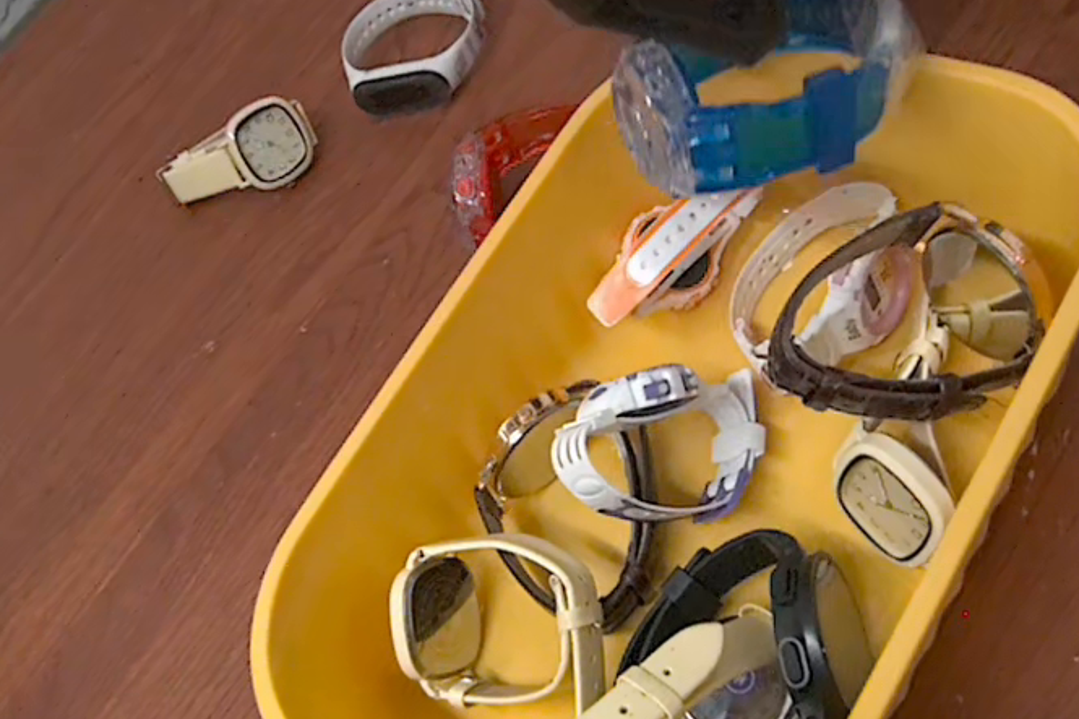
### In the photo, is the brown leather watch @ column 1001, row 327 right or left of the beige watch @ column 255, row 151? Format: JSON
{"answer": "right"}

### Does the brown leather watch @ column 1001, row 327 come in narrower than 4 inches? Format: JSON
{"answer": true}

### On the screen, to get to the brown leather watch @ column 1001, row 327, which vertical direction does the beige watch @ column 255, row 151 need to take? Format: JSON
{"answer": "down"}

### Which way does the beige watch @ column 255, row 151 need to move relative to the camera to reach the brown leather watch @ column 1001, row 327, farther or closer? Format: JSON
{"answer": "closer"}

